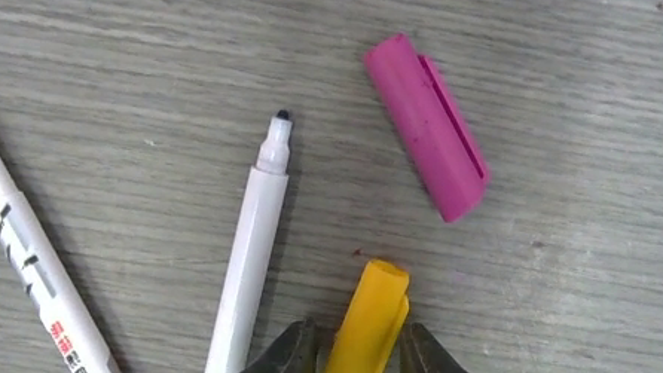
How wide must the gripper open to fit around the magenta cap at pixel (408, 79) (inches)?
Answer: Just about 0.6 inches.
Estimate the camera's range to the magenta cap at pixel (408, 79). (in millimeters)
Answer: Close to 126 millimeters.
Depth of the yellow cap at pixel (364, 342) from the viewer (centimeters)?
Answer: Maybe 14.1 centimeters.
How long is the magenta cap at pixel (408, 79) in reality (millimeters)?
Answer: 40 millimeters end to end.
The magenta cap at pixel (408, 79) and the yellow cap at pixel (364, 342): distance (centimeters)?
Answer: About 6.1 centimeters apart.
